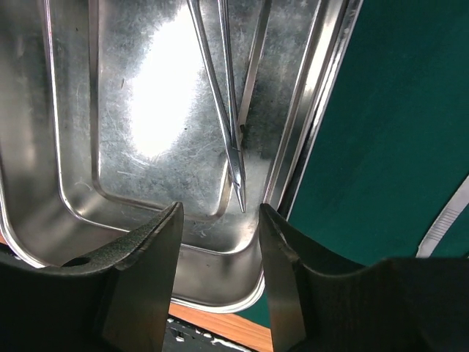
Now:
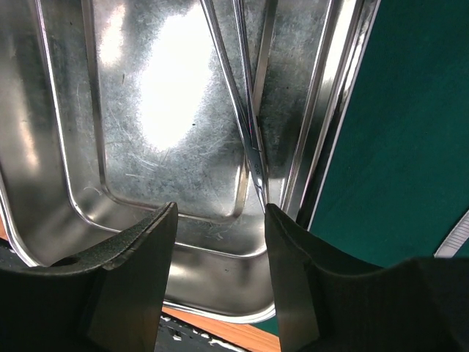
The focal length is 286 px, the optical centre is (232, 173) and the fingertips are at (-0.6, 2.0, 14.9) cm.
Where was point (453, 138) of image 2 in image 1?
[430, 140]
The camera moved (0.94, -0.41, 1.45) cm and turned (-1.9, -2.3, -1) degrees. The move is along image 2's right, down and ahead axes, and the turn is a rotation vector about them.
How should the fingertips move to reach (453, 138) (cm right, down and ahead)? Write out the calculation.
Match in image 1: (430, 140)
Lens distortion: small
Without the rotation = (430, 140) rotated by (1.9, 2.3, 1) degrees = (449, 133)
Shift in y = 133 − 138 = -5 px, too small to triangulate
Depth ≈ 14.1 cm
Right of the camera ≈ 11.1 cm
Down from the camera ≈ -1.8 cm
From the fingertips = (right, down, depth) − fingertips = (11.1, -1.8, 14.1) − (-0.6, 2.0, 14.9) = (11.7, -3.8, -0.8) cm
Is that point where the fingertips would close? no
